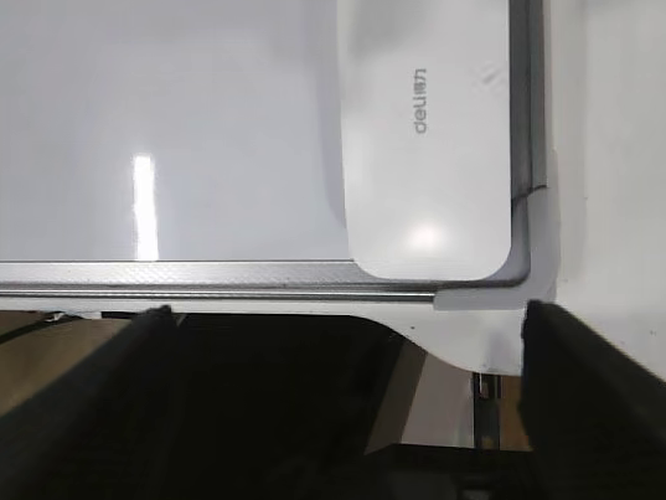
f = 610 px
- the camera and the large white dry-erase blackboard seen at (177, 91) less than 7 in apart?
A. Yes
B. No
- B
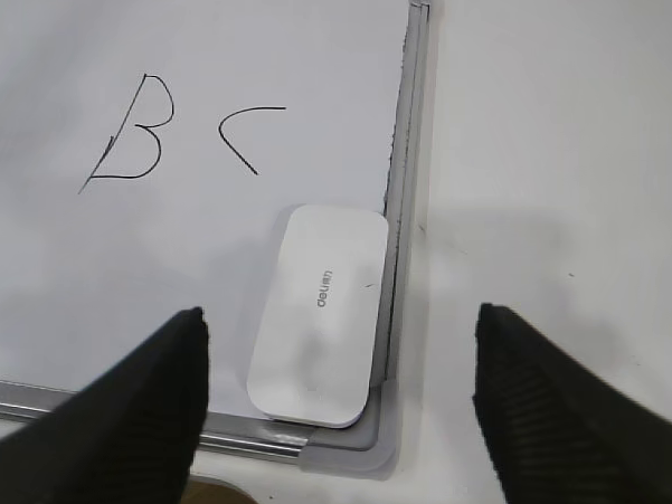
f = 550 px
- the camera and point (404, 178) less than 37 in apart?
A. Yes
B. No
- A
